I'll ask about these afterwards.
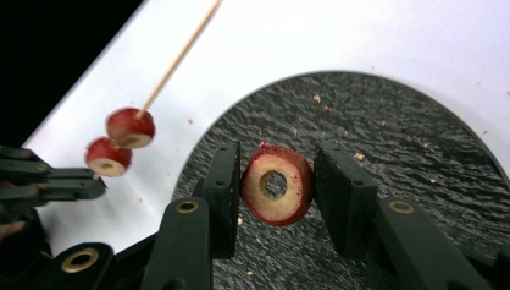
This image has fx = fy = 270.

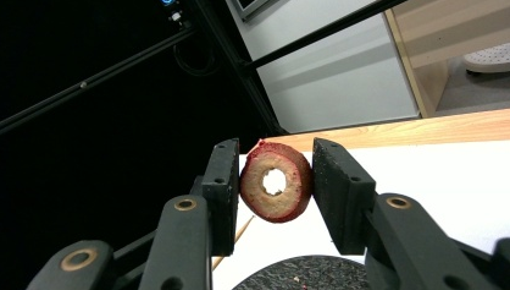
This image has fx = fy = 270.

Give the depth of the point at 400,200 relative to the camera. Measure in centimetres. 6.6
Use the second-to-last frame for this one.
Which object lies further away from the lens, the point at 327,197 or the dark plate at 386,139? dark plate at 386,139
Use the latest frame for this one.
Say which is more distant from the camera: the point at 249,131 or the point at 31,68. point at 249,131
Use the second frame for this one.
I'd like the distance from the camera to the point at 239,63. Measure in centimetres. 150.1
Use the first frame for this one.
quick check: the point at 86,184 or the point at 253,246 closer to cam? point at 253,246
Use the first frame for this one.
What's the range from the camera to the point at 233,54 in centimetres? 28.0
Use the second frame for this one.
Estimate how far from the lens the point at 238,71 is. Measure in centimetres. 149.4
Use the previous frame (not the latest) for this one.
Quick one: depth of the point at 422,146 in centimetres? 15.1
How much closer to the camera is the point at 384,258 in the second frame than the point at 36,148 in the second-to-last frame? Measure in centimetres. 33.8
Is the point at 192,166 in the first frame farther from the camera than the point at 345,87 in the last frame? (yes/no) No
